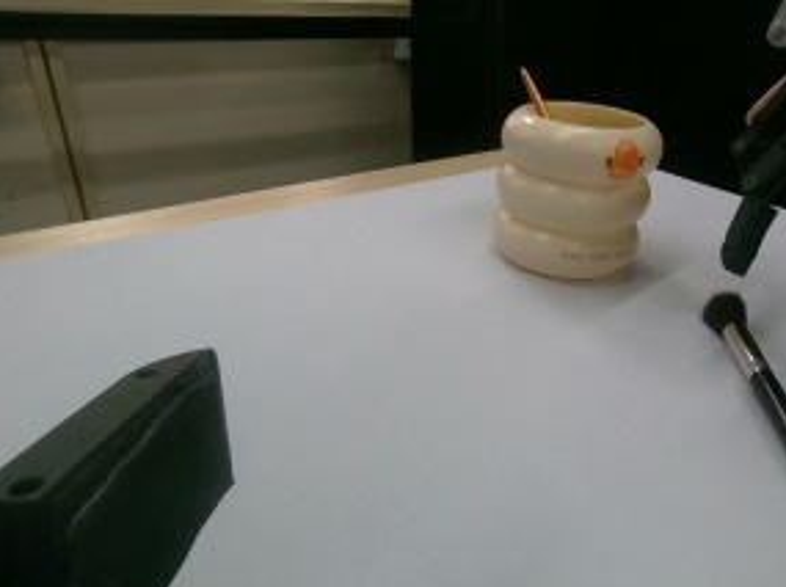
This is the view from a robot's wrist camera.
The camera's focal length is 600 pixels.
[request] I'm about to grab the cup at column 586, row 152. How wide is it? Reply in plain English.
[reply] The cup at column 586, row 152 has a width of 96mm.
